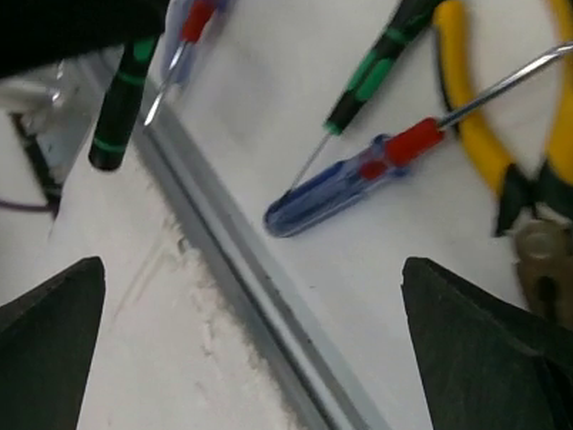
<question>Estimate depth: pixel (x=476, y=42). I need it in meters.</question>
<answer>0.225</answer>
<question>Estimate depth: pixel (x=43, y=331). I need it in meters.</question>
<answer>0.106</answer>
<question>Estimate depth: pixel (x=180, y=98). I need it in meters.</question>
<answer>0.358</answer>
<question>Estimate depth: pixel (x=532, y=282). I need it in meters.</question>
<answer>0.199</answer>
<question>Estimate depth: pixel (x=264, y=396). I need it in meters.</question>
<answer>0.289</answer>
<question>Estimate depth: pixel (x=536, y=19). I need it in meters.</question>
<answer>0.210</answer>
